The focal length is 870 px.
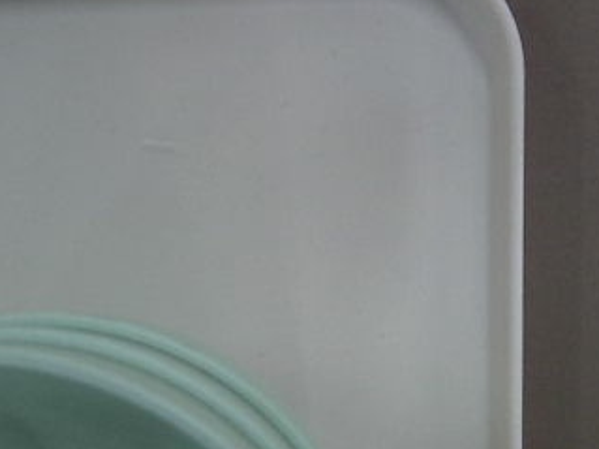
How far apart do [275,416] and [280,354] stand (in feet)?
0.053

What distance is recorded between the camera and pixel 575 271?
0.722 feet

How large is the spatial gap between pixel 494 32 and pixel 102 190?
0.107m

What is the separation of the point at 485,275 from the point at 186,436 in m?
0.084

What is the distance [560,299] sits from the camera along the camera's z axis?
0.725 feet

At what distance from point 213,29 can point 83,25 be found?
3.4 cm

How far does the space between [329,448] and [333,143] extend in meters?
0.080

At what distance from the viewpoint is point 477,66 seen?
216mm

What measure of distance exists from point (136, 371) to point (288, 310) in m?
0.042

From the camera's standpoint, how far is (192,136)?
0.734ft

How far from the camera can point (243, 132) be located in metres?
0.223

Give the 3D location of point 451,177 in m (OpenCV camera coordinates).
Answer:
(0.038, -0.012, 0.219)

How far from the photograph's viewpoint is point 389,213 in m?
0.221

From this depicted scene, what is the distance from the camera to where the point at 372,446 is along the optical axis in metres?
0.227

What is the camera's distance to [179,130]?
224mm

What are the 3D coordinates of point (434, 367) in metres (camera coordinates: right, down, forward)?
(0.035, 0.037, 0.224)

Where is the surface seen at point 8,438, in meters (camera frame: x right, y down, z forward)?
(-0.068, 0.050, 0.202)

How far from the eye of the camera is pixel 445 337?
0.223 metres
